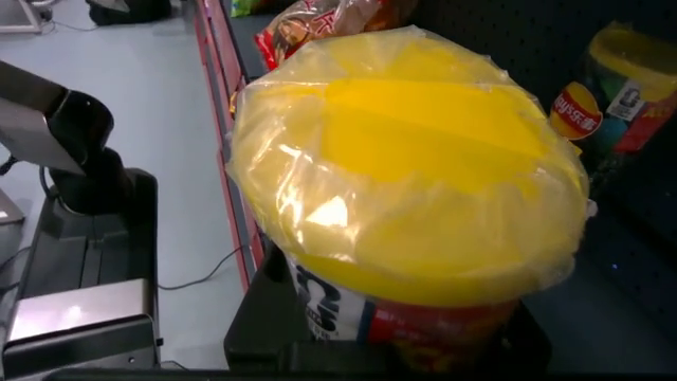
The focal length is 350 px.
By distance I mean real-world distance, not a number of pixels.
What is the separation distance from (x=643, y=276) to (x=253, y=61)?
60.8 centimetres

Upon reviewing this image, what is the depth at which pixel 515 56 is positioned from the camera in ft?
1.465

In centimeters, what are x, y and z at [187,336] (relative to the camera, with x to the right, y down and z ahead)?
(-46.2, 45.2, 108.1)

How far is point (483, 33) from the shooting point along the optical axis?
490 mm

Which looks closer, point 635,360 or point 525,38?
point 635,360

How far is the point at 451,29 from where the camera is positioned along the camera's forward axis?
1.788 feet

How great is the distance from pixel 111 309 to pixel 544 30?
2.662 ft

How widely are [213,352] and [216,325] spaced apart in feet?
0.270

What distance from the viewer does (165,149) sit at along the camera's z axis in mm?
1577

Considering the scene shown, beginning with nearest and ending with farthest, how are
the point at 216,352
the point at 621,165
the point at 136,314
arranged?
the point at 621,165, the point at 136,314, the point at 216,352

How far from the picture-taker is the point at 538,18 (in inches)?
16.12

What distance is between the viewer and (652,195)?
33.3cm

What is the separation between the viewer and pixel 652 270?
332mm

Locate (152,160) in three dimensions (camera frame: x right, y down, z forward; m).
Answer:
(-0.813, -0.137, 1.539)

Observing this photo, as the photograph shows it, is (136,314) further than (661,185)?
Yes

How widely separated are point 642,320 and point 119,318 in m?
0.760

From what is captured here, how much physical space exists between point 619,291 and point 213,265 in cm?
113.6

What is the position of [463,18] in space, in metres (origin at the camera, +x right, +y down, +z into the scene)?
(0.193, -0.260, 0.518)

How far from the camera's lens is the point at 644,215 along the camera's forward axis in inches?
13.44

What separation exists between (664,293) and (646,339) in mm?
46

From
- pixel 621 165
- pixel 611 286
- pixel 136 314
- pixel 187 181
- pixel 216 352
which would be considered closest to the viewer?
pixel 621 165

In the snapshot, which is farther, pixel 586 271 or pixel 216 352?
pixel 216 352

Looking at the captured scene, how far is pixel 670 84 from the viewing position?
0.721 feet
